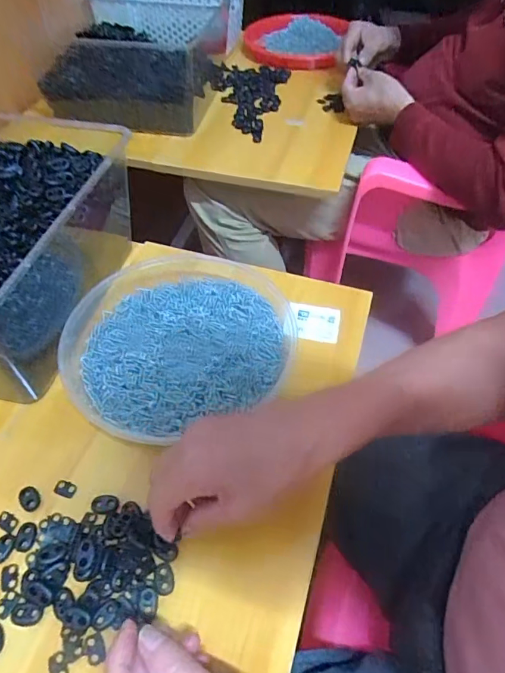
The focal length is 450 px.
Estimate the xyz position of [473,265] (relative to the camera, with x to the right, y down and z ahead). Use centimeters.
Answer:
(44.1, -14.1, 90.4)

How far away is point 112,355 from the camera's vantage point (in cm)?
45.1

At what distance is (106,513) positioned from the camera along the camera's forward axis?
1.221 feet

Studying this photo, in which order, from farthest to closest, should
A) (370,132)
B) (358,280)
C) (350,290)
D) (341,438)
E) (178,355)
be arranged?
(358,280), (370,132), (350,290), (178,355), (341,438)

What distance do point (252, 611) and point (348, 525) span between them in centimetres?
19.7

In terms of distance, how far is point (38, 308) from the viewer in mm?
449

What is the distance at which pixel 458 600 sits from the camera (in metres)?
0.357

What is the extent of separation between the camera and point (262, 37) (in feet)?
3.324

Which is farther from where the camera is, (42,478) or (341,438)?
(42,478)

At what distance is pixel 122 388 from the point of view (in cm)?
42.3

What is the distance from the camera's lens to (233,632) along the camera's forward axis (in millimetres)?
327

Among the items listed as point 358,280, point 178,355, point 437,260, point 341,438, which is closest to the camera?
point 341,438

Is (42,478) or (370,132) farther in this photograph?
(370,132)

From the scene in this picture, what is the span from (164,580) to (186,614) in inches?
1.13

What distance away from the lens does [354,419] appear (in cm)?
31.9

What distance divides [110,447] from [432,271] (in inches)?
29.14

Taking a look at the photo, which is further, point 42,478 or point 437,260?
point 437,260

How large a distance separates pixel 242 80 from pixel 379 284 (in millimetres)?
601

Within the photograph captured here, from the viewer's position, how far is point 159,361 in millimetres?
445

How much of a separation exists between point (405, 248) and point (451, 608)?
627mm

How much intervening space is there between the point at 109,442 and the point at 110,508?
57 mm

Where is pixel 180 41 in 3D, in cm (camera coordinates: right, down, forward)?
(-14.4, -59.2, 91.1)

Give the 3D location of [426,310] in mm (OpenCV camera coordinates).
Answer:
(476, -71, 1236)
